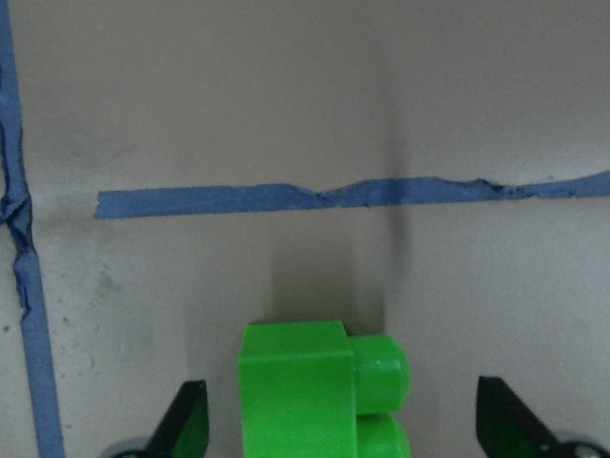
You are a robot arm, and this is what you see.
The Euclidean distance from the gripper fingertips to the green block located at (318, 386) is 0.020 m.
